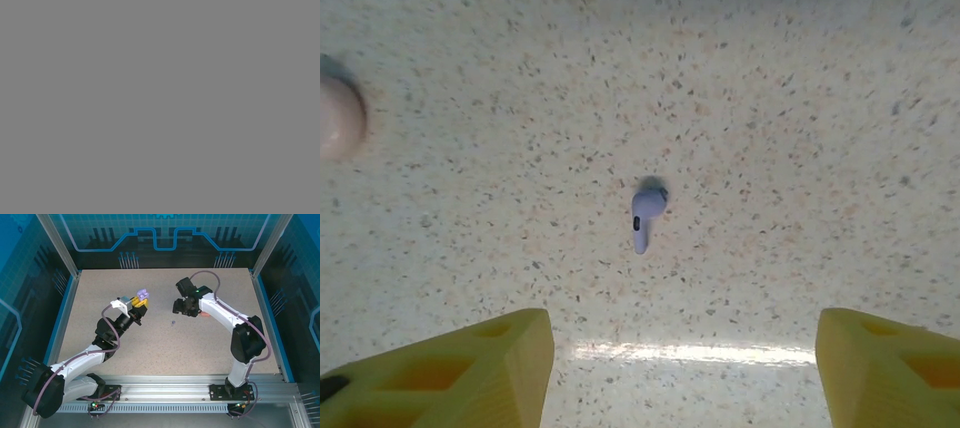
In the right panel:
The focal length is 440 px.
How far are you from the pale pink blob at (336, 119)? Measure from the fingertips. Report lengths in cm. Just the number.
Answer:
24.0
